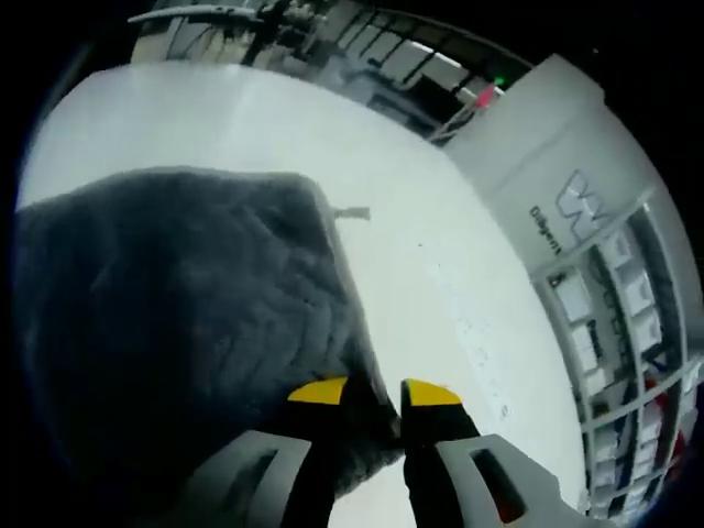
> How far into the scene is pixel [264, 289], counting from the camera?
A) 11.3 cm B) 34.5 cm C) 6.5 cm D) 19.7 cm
A) 11.3 cm
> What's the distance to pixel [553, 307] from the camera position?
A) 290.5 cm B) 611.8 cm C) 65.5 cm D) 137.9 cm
D) 137.9 cm
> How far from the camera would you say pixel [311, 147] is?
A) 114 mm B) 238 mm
B) 238 mm
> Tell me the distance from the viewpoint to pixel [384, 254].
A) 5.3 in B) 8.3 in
B) 8.3 in
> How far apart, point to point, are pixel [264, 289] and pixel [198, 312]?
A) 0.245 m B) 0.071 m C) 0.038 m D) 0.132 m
C) 0.038 m
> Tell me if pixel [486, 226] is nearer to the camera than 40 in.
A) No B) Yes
B) Yes
